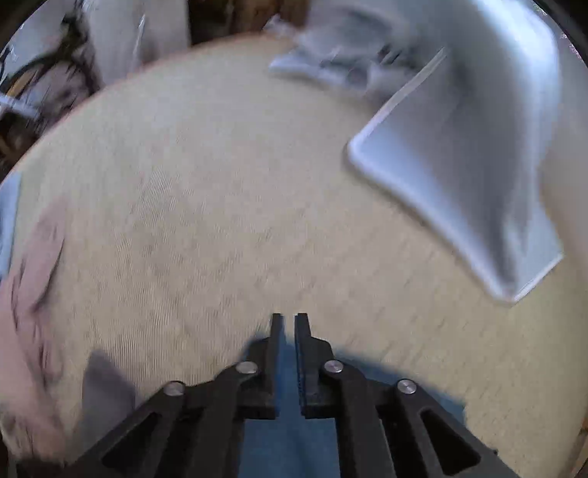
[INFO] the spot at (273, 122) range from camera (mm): 274
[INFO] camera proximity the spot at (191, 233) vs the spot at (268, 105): spot at (191, 233)
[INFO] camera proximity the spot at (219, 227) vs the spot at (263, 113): spot at (219, 227)
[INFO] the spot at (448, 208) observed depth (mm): 236
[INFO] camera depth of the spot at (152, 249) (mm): 183
